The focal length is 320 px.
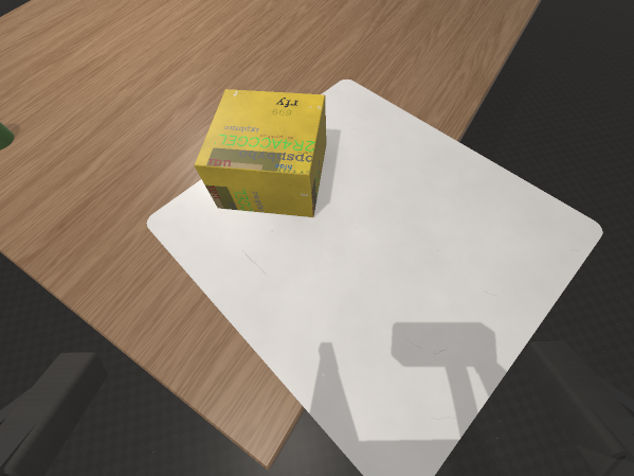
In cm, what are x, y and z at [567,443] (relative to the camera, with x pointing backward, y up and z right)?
(-101.9, -65.8, 80.2)

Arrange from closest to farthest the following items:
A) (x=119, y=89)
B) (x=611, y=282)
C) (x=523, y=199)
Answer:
(x=523, y=199) → (x=119, y=89) → (x=611, y=282)

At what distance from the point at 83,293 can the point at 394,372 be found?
0.314 meters

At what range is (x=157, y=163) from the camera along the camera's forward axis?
0.408m

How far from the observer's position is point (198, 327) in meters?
0.305

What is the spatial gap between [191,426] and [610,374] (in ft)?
4.776

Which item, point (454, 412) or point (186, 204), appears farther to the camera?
point (186, 204)

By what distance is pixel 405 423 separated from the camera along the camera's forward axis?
25.8 cm

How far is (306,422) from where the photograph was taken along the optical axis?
1081 millimetres

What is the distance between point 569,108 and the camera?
173.5cm

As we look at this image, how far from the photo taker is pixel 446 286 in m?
0.312

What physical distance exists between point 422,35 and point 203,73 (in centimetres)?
34.4

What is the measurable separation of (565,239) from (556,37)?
8.027 ft

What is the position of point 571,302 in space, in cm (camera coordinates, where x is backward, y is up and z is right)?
(-123.6, -25.0, 97.6)

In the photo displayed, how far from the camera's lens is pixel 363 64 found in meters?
0.485

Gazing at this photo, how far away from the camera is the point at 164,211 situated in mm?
371

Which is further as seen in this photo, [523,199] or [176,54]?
[176,54]
